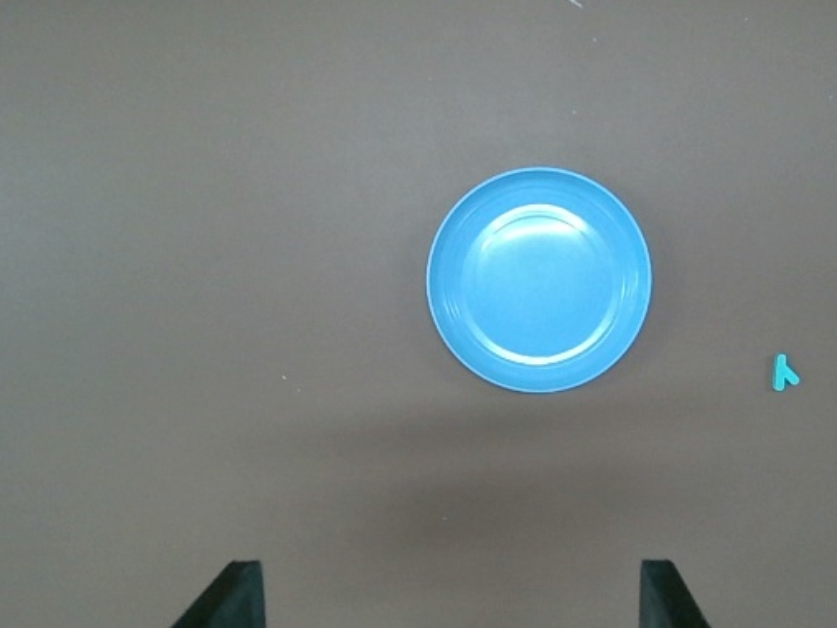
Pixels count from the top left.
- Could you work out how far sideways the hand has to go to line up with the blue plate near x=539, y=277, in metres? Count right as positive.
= 0.050
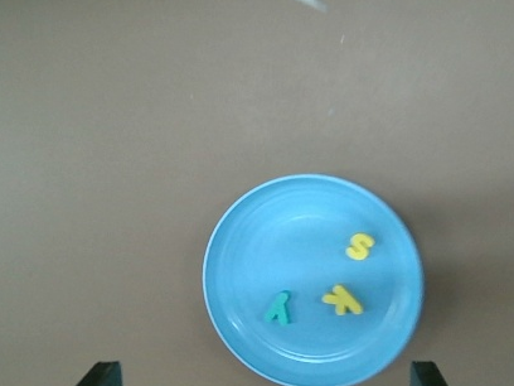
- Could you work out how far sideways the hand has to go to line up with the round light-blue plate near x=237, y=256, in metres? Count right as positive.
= -0.047
